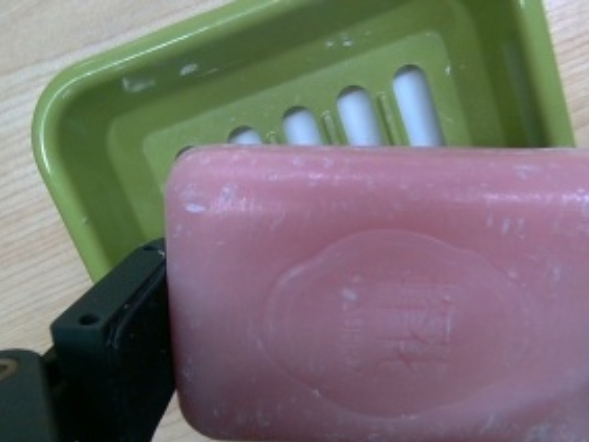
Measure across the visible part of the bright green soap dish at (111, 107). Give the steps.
Physical span ≈ 12.4 cm
Edge pixels: (42, 176), (548, 31)
Span in the image = sqrt((548 - 42)^2 + (176 - 31)^2) = 526 px
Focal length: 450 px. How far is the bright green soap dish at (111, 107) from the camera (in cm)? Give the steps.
Depth = focal length * physical span / span in the image = 450 * 12.4 / 526 = 10.6 cm
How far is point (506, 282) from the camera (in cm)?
6.8
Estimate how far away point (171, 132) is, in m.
0.13
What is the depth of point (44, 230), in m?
0.15
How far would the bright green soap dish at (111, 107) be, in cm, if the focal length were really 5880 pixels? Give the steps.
Depth = focal length * physical span / span in the image = 5880 * 12.4 / 526 = 138.6 cm
